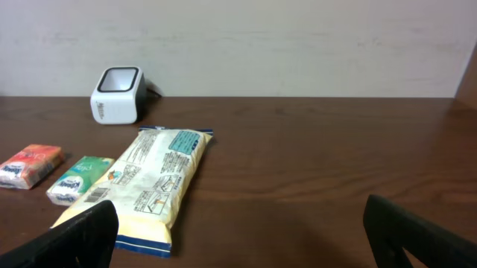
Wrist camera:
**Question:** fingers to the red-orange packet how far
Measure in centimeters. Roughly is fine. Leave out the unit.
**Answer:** 37

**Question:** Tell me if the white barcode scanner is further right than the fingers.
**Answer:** no

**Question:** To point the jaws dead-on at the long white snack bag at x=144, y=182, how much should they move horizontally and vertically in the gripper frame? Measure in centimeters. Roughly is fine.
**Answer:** left 11, then down 11

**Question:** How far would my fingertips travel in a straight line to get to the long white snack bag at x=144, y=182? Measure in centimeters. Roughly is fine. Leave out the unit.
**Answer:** 23

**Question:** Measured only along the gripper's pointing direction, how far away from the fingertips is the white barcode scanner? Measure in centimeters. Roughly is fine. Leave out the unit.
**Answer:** 38

